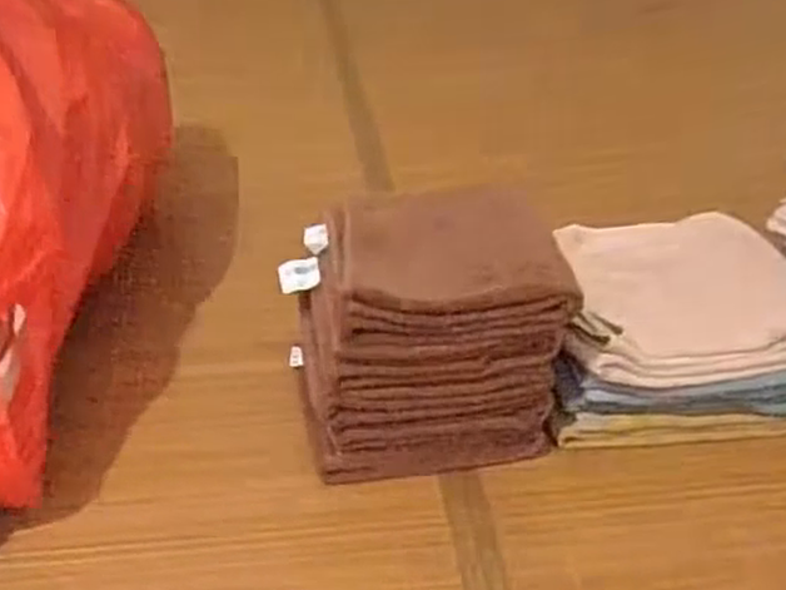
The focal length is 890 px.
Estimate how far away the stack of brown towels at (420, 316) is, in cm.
58.7
